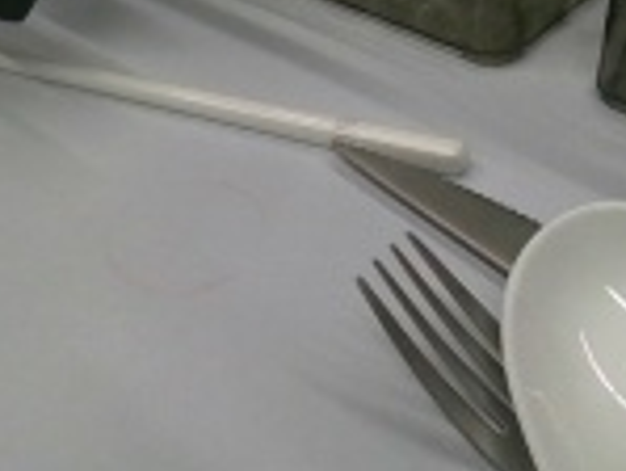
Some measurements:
Q: Could you estimate how far the spoon at (615,325) is from the camera?
A: I'd say 0.168m.
Q: Could you estimate how far the spot at pixel (98,69) is from the camera?
A: I'd say 0.277m.
Q: Could you estimate how far the spot at pixel (119,199) is from the camera?
A: I'd say 0.233m.
Q: Could you estimate how far the metal fork at (439,325) is from the camera?
A: I'd say 0.193m.
Q: Could you estimate how far the spot at pixel (388,195) is from the camera?
A: I'd say 0.225m.
Q: Could you estimate how far the spot at pixel (594,161) is from the camera?
A: I'd say 0.224m.
Q: Where along the depth axis is the spot at pixel (380,161), counting from the camera?
A: Depth: 0.231m.
Q: Depth of the spot at pixel (321,250) from the viewer?
A: Roughly 0.213m from the viewpoint.
